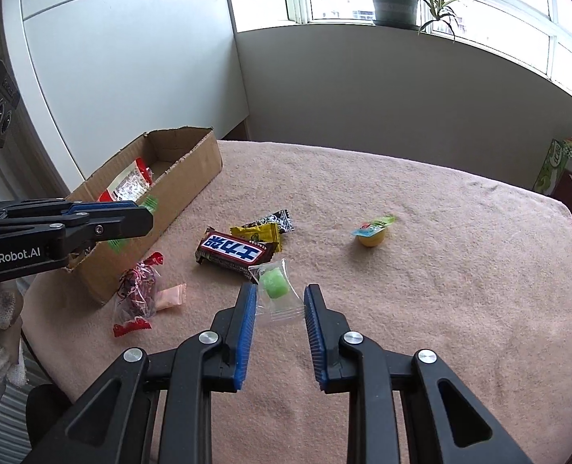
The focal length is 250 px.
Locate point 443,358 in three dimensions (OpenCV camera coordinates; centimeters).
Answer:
(12.2, 9.8, 14.4)

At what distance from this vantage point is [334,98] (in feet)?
2.231

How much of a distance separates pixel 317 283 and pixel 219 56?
2.334ft

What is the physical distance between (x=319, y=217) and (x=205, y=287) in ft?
0.442

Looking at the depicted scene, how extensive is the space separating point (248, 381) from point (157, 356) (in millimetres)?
109

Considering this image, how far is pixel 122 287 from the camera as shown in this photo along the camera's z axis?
0.589 ft

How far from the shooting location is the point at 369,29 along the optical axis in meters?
0.481

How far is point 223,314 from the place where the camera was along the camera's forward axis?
3.67 inches

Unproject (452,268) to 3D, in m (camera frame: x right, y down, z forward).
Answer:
(0.159, 0.035, 0.197)

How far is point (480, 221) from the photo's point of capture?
0.747ft

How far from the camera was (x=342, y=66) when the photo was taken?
1.951 feet

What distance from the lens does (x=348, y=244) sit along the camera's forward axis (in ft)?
0.761

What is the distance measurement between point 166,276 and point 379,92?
0.722 m

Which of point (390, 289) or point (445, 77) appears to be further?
point (445, 77)

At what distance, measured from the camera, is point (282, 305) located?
113mm

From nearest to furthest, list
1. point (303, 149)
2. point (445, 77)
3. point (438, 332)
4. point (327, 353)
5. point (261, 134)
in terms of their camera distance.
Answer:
point (327, 353), point (438, 332), point (303, 149), point (445, 77), point (261, 134)

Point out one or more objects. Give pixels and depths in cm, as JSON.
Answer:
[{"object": "green candy", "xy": [275, 287], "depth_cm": 11.6}, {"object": "pink candy", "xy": [171, 296], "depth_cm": 20.3}, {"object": "box", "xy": [195, 162], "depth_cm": 28.1}]

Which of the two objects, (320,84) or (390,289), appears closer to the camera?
(390,289)
